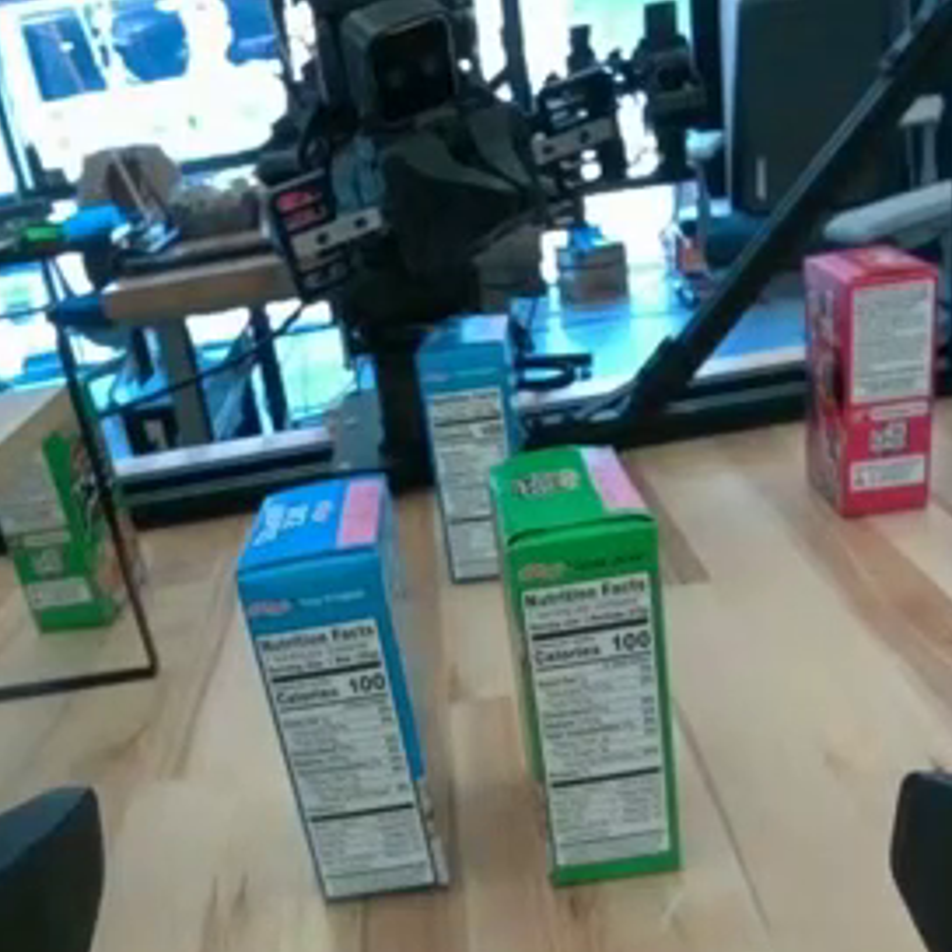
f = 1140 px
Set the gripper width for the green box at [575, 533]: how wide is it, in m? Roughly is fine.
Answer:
Approximately 0.04 meters.
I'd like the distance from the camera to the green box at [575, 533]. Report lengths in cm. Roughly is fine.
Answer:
Approximately 32 centimeters.
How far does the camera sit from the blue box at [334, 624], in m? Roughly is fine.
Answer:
Maybe 0.34 meters.
